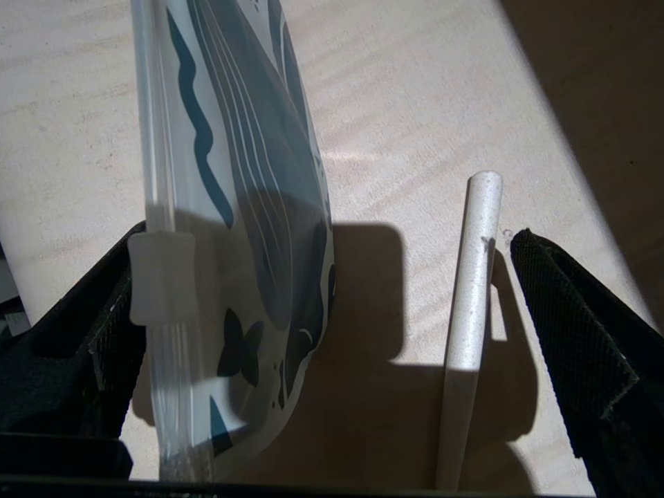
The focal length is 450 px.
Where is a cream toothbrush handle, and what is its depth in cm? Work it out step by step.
Location: (474, 277)
Edge pixels: (448, 328), (486, 333)
Apparent size = sqrt((486 - 448)**2 + (333 - 328)**2) = 38 px
Actual size ~ 1.3 cm
Distance = focal length * actual size / apparent size = 450 * 1.3 / 38 = 15.4 cm
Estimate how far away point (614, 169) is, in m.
0.156
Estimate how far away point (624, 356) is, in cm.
7.4
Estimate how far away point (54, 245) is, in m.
0.155
